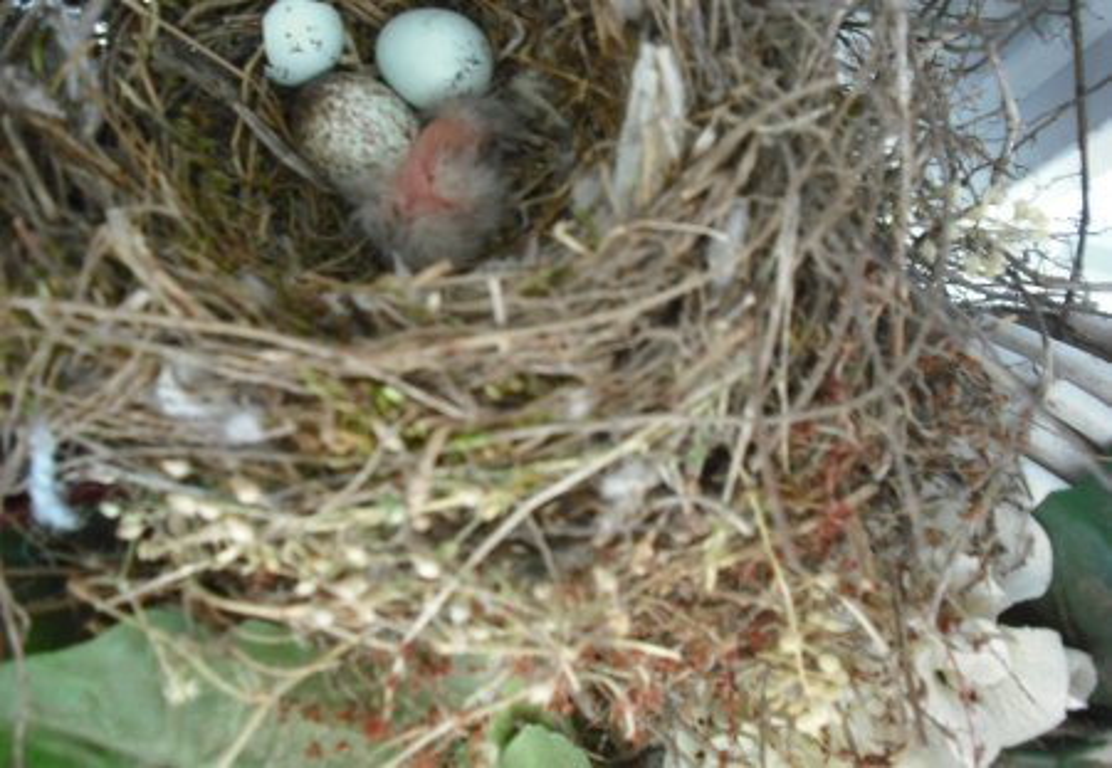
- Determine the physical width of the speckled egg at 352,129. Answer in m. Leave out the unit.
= 0.019
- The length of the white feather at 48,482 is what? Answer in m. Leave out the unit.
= 0.017
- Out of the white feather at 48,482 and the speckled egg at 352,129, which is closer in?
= white feather
